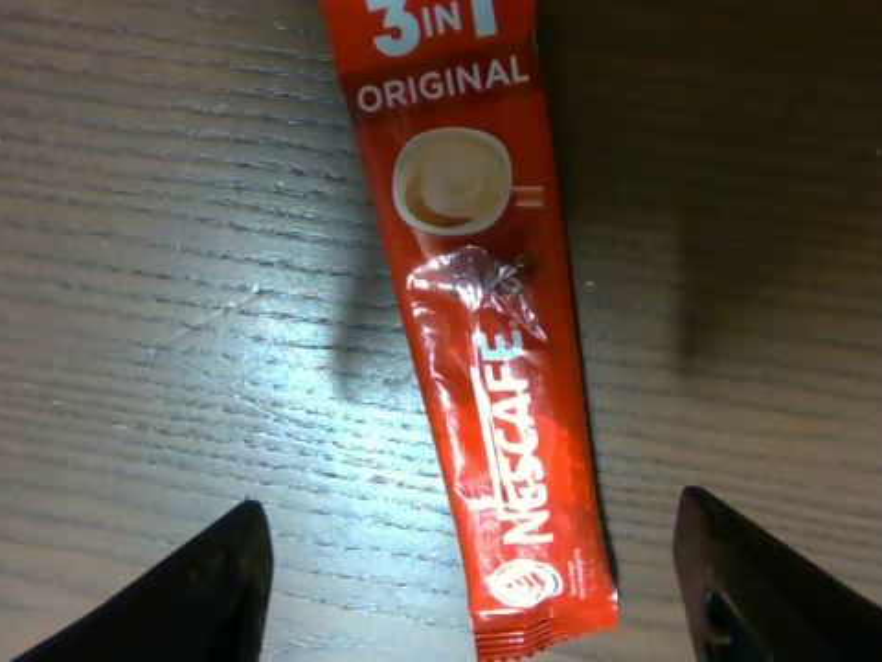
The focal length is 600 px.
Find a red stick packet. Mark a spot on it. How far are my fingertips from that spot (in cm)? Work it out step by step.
Where the fingertips would meet: pixel (458, 547), depth: about 9.5 cm
Red stick packet: pixel (434, 56), depth: about 8.6 cm
Ahead = object depth - fingertip depth = 8.6 - 9.5 = -0.9 cm
Right of the fingertips: about -0.3 cm
Down from the fingertips: about -7.4 cm
Distance = sqrt(ahead^2 + right^2 + down^2) = sqrt((-0.9)^2 + (-0.3)^2 + (-7.4)^2) = 7.5 cm
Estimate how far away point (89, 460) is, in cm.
12.6
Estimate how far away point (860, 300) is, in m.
0.11
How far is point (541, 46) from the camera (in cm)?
9.3
